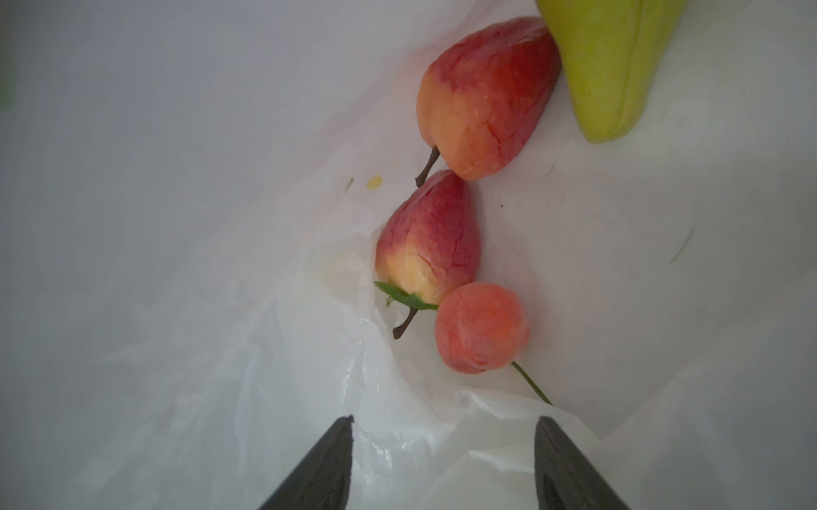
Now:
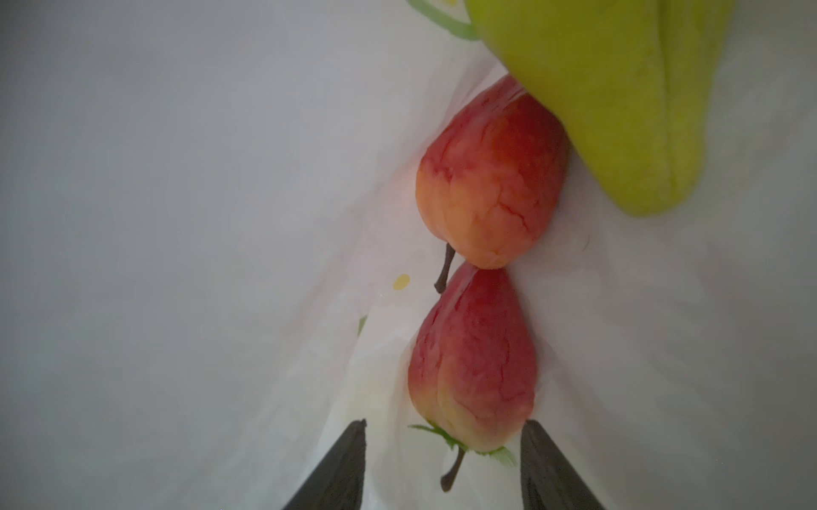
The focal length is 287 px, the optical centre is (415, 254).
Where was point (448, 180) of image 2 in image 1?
[453, 89]
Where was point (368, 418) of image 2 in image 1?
[316, 300]
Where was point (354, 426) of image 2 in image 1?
on the gripper
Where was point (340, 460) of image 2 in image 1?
on the gripper
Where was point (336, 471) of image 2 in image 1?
on the gripper
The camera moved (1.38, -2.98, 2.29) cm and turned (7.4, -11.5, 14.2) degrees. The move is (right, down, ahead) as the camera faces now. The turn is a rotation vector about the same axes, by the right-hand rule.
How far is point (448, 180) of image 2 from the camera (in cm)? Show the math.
In image 1: (453, 89)
Lens distortion: small, but non-square pixels can throw off triangulation
Depth by eye ≈ 9.5 cm
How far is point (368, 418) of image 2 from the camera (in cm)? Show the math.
In image 1: (316, 300)
Lens distortion: small, but non-square pixels can throw off triangulation
Depth by eye ≈ 18.4 cm
